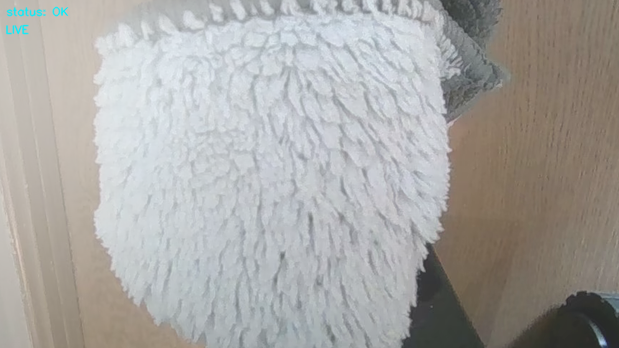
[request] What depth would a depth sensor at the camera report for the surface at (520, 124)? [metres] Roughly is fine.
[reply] By my estimate, the surface at (520, 124) is 0.47 m from the camera.
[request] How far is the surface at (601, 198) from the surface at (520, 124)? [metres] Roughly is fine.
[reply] The direct distance between the surface at (601, 198) and the surface at (520, 124) works out to 0.13 m.
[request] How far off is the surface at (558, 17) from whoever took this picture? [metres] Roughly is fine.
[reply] The surface at (558, 17) lies at roughly 0.44 m from the camera.
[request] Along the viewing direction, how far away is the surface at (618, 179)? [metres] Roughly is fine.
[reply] The surface at (618, 179) is at a depth of 0.50 m.
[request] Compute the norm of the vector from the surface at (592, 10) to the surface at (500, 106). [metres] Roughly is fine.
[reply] The distance separating the surface at (592, 10) and the surface at (500, 106) is roughly 0.11 m.
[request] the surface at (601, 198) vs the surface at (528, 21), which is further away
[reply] Between the surface at (601, 198) and the surface at (528, 21), the more distant from the lens is the surface at (601, 198).
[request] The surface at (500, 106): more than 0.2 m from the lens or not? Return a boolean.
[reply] true
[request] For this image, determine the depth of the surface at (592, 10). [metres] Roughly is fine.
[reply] By my estimate, the surface at (592, 10) is 0.43 m from the camera.
